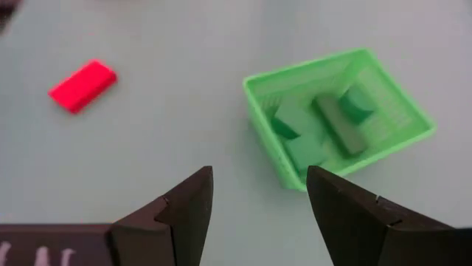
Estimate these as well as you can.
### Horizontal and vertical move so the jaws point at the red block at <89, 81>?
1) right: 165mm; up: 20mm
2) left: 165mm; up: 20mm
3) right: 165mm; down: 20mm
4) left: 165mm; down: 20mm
2

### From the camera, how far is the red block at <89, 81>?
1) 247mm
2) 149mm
1

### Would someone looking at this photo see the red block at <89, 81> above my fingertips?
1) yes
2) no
1

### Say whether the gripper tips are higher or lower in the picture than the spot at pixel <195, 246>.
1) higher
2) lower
1

